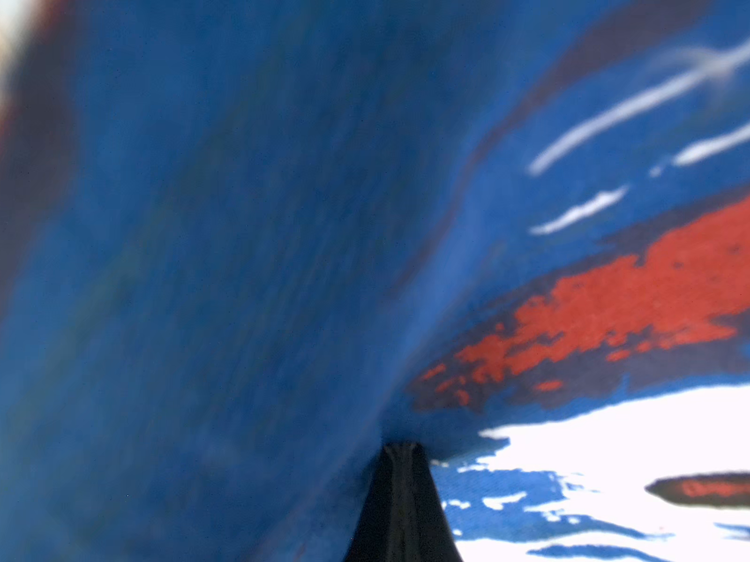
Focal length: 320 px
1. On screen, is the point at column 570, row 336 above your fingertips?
Yes.
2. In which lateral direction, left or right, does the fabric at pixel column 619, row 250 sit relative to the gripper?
Right.
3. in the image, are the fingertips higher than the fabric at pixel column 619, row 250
No.
